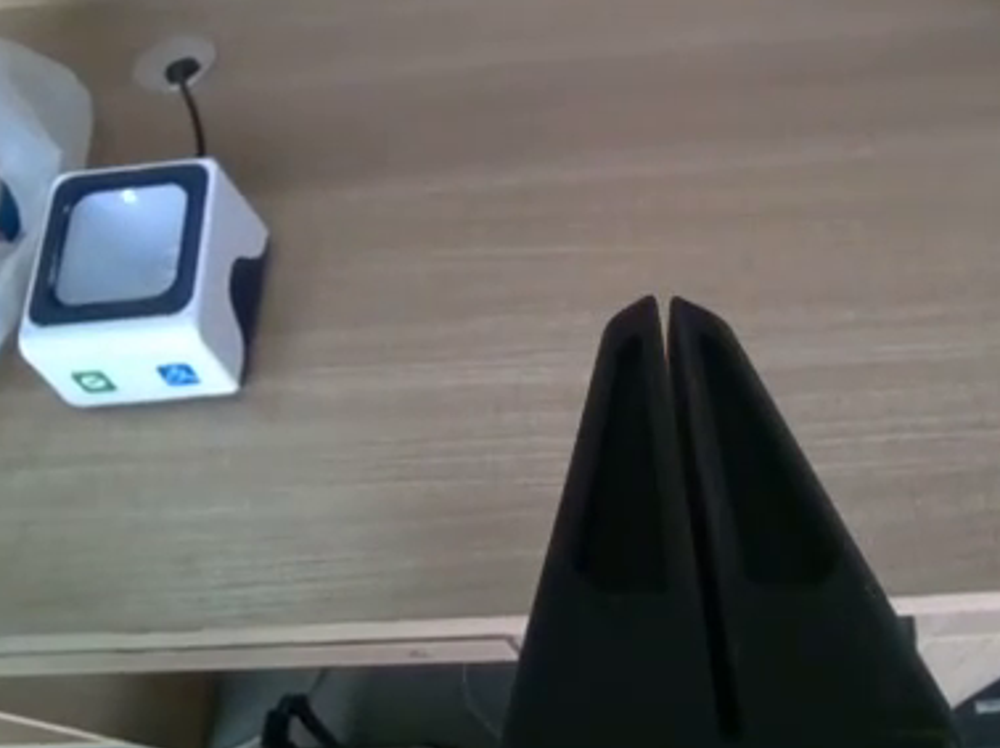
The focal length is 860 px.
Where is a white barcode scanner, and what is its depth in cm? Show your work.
Position in the image: (152, 252)
Edges: (144, 167), (144, 400)
Apparent span = 400 - 167 = 233 px
True span: about 12.2 cm
Depth = focal length * true span / apparent span = 860 * 12.2 / 233 = 45.0 cm
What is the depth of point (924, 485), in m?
0.400
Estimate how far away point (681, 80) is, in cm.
55.1
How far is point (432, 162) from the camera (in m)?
0.532
